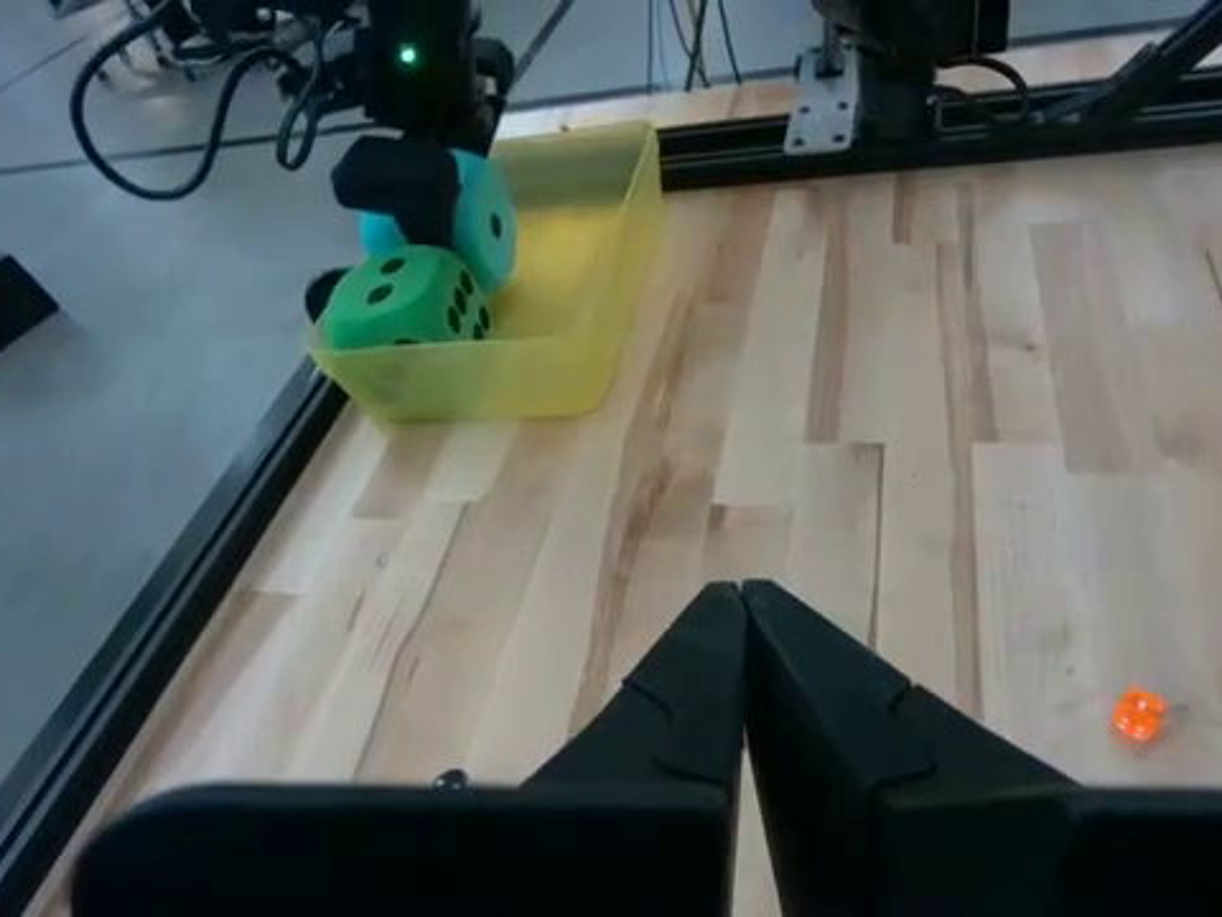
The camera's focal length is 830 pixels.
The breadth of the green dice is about 9 centimetres.
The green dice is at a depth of 48 centimetres.
